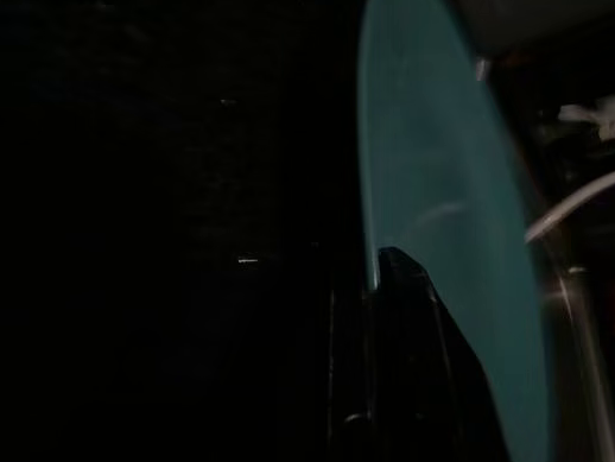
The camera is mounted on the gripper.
depth of the surface at (95, 4)
Use centimetres. Round it.
9 cm

Between the surface at (495, 8) and the plate located at (452, 166), which is further from where the shot was taken?
the surface at (495, 8)

Could you estimate how far the surface at (451, 140) is from the camera in centimetres? Round it.
21 cm

Compute the depth of the surface at (188, 154) in camera coordinates. Use centimetres. Round it.
9 cm

The surface at (568, 12) is how far from the camera in centimetres? Round it.
36 cm

Looking at this photo, what's the depth of the surface at (444, 73) in centimetres? Round it.
19 cm

